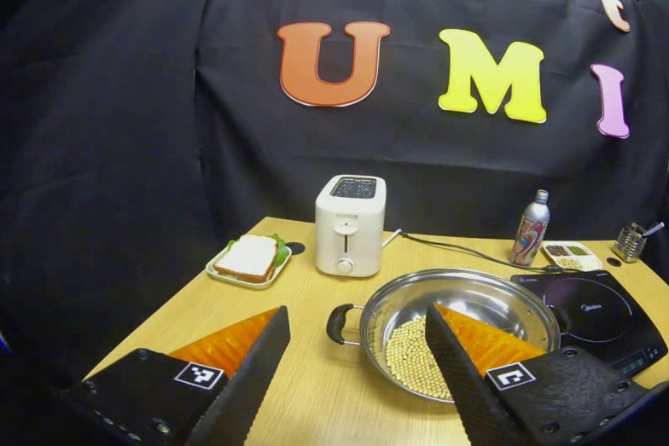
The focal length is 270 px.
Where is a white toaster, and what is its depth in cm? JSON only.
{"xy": [350, 206], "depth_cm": 43.7}
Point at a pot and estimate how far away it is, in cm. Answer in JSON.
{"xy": [490, 298], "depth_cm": 35.7}
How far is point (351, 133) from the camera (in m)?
0.692
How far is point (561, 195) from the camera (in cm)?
70.1
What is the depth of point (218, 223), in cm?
75.6
